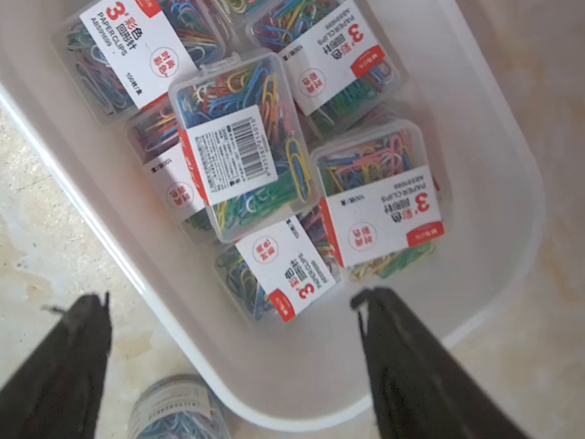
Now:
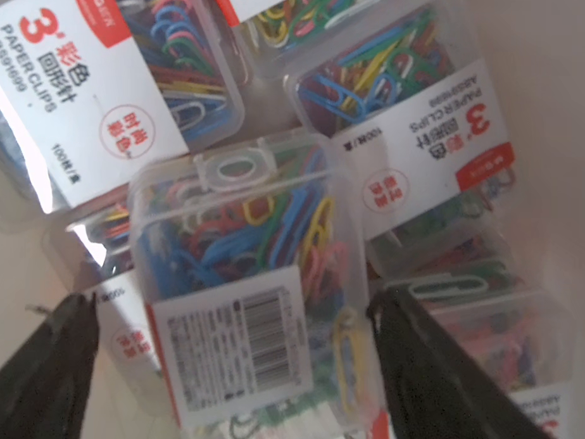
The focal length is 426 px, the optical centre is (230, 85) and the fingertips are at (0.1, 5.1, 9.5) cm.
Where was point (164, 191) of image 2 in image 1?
[185, 79]
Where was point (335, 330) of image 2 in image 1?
[288, 154]
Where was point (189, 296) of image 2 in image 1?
[203, 124]
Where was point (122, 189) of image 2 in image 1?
[164, 97]
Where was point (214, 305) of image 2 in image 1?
[217, 128]
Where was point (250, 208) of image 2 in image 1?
[230, 83]
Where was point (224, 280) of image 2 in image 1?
[220, 115]
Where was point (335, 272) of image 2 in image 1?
[284, 122]
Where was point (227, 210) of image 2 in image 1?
[218, 83]
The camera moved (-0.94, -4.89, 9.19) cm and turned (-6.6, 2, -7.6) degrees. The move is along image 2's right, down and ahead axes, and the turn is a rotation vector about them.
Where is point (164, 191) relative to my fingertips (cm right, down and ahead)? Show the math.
Match in image 1: (185, 79)
Lens distortion: small
Without the rotation = (185, 79) rotated by (6.6, -2, 7.6) degrees = (174, 23)
Parallax in y = 23 - 191 = -168 px
Pixels from centre = 23 - 85 = -62 px
Depth = (focal length * move down - pixels from centre * move ahead) / parallax = (426 * (-4.89) - (-62) * 9.19) / (-168) = (-2083.14 - (-569.78)) / (-168) = -1513.36 / (-168) = 9.0 cm
Right of the camera = (x - centre x) * depth / focal length = (164 - 230) * 9.0 / 426 = -1.4 cm
Down from the camera = (y - centre y) * depth / focal length = (191 - 85) * 9.0 / 426 = 2.2 cm
Offset = (right, down, depth) - fingertips = (-1.4, 2.2, 9.0) - (0.1, 5.1, 9.5) = (-1.5, -2.9, -0.5) cm
Would closing now pinch that exact spot? no
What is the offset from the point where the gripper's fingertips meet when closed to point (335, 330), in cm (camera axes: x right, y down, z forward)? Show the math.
Match in image 1: (288, 154)
Lens distortion: small
Without the rotation = (288, 154) rotated by (6.6, -2, 7.6) degrees = (266, 110)
Parallax in y = 110 - 330 = -220 px
Pixels from centre = 110 - 85 = 25 px
Depth = (focal length * move down - pixels from centre * move ahead) / parallax = (426 * (-4.89) - 25 * 9.19) / (-220) = (-2083.14 - 229.75) / (-220) = -2312.89 / (-220) = 10.5 cm
Right of the camera ≈ 2.6 cm
Down from the camera ≈ 5.6 cm
Offset = (right, down, depth) - fingertips = (2.6, 5.6, 10.5) - (0.1, 5.1, 9.5) = (2.5, 0.5, 1.0) cm
Would closing now pinch that exact spot? maybe
